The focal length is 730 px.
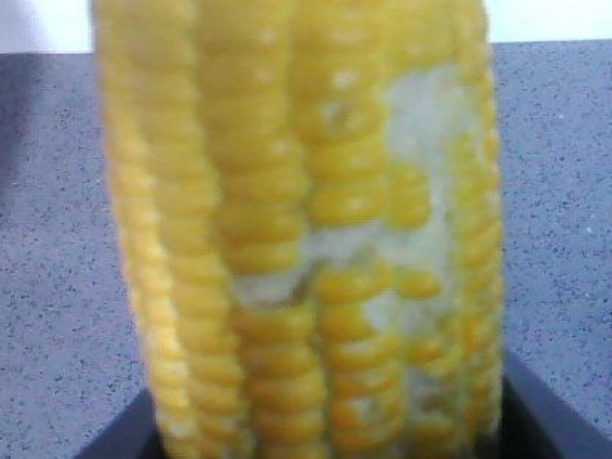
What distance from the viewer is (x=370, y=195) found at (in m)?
0.08

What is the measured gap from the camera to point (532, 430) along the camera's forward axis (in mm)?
89

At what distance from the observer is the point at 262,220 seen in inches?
3.10

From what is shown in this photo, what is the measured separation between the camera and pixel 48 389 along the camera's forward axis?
456mm

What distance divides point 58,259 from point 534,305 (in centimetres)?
30.9

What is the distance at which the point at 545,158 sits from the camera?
1.525 feet

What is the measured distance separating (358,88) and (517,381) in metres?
0.05

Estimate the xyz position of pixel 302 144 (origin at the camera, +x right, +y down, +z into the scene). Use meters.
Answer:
(0.000, -0.009, 0.078)

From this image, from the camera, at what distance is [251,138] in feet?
0.25

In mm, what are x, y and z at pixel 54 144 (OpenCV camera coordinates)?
(-186, -63, 549)

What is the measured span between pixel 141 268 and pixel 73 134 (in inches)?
19.60

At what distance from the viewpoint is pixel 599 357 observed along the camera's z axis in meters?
0.40

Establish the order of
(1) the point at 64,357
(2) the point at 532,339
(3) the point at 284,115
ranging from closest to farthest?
(3) the point at 284,115 < (2) the point at 532,339 < (1) the point at 64,357

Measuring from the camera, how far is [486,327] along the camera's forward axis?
8.9 centimetres

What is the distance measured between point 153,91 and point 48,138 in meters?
0.51

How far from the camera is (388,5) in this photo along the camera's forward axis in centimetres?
7.6

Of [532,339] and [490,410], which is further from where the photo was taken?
[532,339]

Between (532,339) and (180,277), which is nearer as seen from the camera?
(180,277)

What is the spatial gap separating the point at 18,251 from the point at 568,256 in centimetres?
35.9

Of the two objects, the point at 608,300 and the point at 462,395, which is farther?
the point at 608,300

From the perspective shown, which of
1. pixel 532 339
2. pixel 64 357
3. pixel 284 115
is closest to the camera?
pixel 284 115

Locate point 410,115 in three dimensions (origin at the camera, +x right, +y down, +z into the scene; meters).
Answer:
(0.011, -0.012, 0.079)

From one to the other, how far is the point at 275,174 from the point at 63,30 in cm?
55.1
